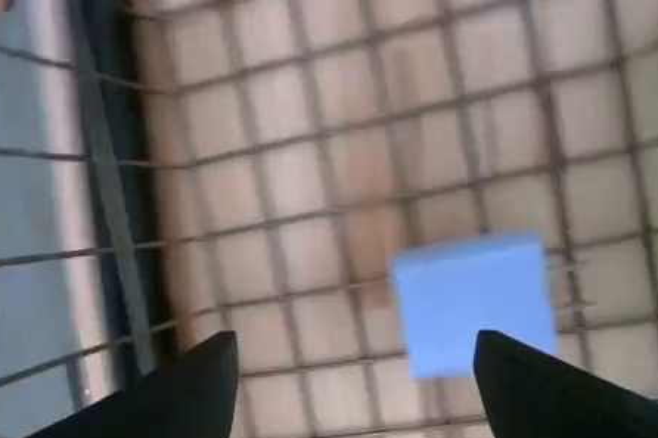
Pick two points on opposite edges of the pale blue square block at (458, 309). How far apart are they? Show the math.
Actual span ≈ 4.6 cm
Opposite edges: (400, 320), (548, 293)
Apparent span = √((548 − 400)² + (320 − 293)²) = 150 px
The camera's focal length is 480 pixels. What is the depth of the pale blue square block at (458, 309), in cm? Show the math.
Depth = focal length × actual span ÷ apparent span = 480 × 4.6 ÷ 150 = 14.7 cm
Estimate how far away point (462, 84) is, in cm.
16.4
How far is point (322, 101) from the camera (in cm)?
17.2
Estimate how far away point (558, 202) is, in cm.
16.2
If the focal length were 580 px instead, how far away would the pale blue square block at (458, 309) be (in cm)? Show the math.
Depth = focal length × actual span ÷ apparent span = 580 × 4.6 ÷ 150 = 17.8 cm
